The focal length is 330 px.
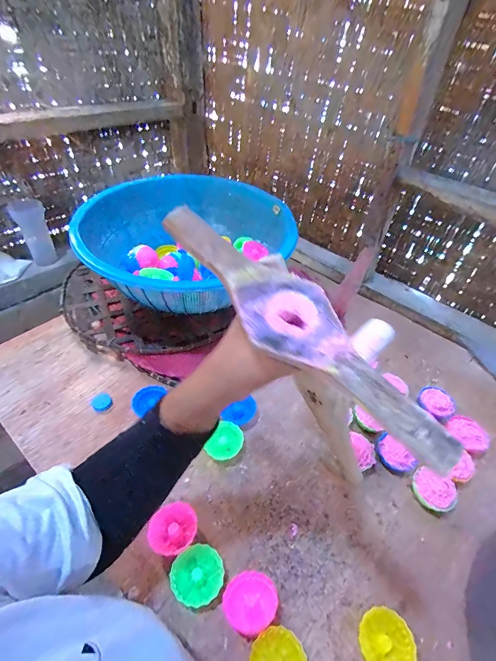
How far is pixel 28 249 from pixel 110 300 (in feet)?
1.416

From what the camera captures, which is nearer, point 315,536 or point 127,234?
point 315,536

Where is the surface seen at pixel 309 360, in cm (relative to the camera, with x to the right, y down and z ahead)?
(4.2, 2.1, 23.0)

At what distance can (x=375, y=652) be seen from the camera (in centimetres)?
37.5

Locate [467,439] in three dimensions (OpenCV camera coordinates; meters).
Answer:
(0.361, 0.179, 0.549)

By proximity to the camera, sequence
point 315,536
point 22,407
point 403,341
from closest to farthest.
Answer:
point 315,536
point 22,407
point 403,341

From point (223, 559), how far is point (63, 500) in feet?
0.783

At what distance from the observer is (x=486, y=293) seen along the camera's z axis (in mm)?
802

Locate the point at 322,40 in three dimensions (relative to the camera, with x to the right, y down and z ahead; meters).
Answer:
(0.171, -0.665, 0.767)

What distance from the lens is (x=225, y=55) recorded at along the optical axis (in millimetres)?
911

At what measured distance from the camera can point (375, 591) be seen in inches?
16.59

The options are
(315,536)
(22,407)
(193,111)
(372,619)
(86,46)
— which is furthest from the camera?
(193,111)

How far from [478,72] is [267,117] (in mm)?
487

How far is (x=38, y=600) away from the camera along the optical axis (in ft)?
0.731

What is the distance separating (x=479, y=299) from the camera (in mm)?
819

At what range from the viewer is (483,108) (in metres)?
0.677

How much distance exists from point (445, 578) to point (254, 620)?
0.857ft

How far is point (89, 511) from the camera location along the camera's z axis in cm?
30.9

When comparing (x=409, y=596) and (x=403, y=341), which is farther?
(x=403, y=341)

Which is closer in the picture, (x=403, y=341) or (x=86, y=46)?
(x=403, y=341)

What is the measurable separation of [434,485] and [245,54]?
105.7cm

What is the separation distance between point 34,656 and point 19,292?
892 millimetres

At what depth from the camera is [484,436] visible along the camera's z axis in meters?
0.555
